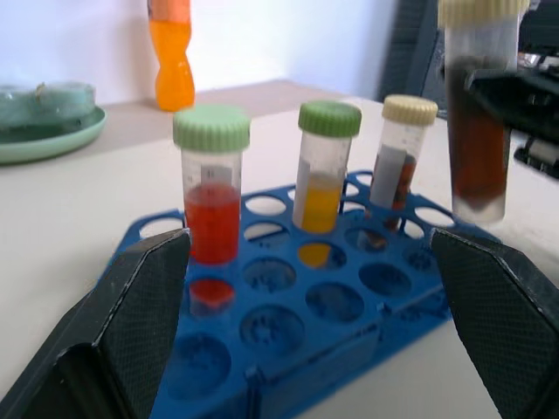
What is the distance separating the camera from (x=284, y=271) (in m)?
0.194

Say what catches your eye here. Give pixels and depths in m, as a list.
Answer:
- blue rack [287, 323]: 0.160 m
- test tubes [213, 222]: 0.177 m

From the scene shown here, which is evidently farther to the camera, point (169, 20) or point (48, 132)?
point (169, 20)

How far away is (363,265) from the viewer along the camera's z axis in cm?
19.6

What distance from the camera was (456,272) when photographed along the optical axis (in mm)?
88

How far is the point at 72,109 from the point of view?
0.385m

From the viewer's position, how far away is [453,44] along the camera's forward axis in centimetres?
17.3

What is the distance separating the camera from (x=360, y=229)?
23.5 cm

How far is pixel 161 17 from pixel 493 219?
0.507 metres

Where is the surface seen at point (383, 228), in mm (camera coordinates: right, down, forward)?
(70, 12, 236)

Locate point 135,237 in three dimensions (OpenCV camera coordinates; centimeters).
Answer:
(-8.1, 1.5, 19.5)

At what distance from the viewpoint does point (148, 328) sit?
0.071 metres

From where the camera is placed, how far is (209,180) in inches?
6.49

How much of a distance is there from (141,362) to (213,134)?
0.346 feet

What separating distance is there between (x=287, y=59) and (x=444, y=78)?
73.2 centimetres

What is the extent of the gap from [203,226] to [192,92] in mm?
468

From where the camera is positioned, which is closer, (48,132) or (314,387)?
(314,387)

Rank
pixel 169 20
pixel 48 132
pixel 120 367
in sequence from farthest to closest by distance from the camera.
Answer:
pixel 169 20, pixel 48 132, pixel 120 367
